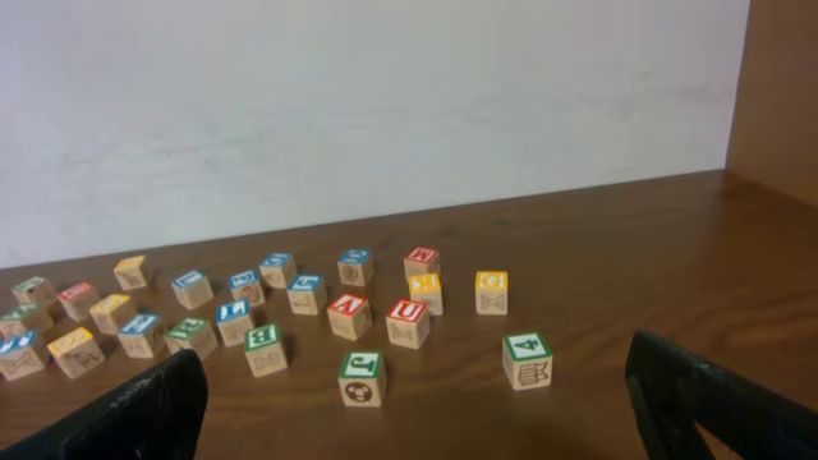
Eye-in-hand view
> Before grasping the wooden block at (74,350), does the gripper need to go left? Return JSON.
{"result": true}
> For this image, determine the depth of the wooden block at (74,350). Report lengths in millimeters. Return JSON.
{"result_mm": 382}
